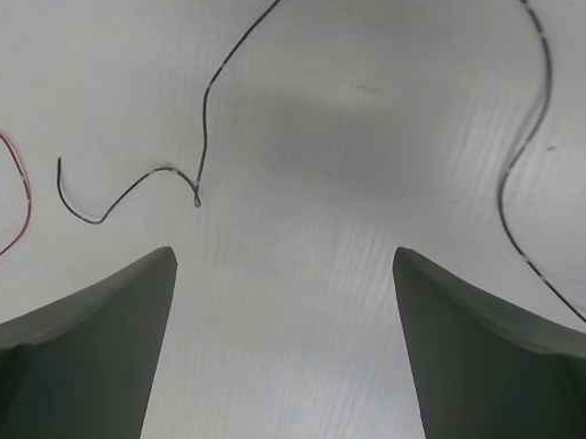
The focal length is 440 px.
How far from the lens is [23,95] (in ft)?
0.83

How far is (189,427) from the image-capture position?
289 mm

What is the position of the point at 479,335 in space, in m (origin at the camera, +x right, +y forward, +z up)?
(0.036, 0.086, -0.022)

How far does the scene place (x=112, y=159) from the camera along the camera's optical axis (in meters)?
0.25

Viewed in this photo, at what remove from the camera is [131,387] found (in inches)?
4.29

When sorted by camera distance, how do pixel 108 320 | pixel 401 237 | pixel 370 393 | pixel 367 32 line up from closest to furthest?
pixel 108 320 → pixel 367 32 → pixel 401 237 → pixel 370 393

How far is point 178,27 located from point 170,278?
0.15 metres

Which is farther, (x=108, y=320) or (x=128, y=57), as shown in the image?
(x=128, y=57)

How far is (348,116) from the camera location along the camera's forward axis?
0.22m

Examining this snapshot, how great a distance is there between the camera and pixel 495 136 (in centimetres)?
20.6

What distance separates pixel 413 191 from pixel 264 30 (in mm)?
110

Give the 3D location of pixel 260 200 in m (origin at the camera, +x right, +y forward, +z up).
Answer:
(-0.017, 0.239, 0.011)

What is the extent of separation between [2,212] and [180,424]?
7.06 inches

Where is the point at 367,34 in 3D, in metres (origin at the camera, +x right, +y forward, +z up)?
(0.036, 0.207, 0.088)

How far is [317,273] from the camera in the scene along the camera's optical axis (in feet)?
0.80

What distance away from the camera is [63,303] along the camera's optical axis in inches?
3.73

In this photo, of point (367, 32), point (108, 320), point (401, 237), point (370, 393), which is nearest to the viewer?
point (108, 320)

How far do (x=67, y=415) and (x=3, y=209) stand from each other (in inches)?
9.76

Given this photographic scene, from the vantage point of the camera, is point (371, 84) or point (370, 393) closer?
point (371, 84)

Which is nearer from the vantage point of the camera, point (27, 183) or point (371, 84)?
point (371, 84)

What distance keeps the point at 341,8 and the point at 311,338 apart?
0.17 m

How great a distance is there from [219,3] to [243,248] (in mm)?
129

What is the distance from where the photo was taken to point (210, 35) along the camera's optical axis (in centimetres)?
22.3
